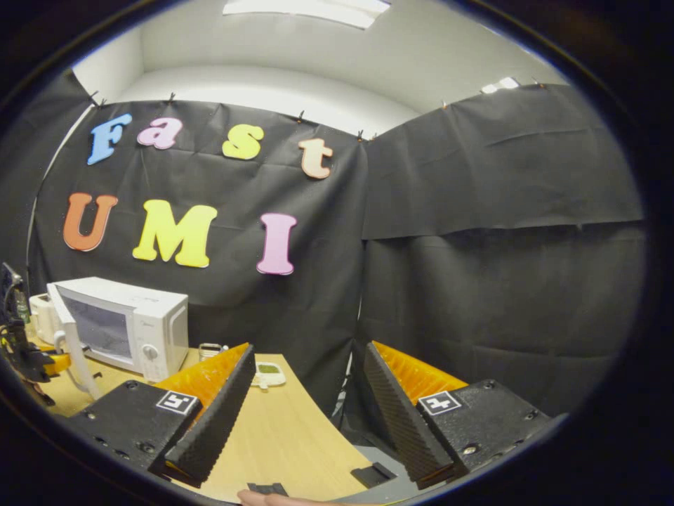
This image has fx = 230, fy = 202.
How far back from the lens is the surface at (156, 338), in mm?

373 mm.

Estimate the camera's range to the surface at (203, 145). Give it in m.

0.850 m.

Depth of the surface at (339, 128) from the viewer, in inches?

49.1 in.

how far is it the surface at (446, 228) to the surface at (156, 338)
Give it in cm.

100.9 cm.

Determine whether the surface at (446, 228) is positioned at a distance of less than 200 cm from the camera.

Yep.

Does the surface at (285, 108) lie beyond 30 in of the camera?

Yep.

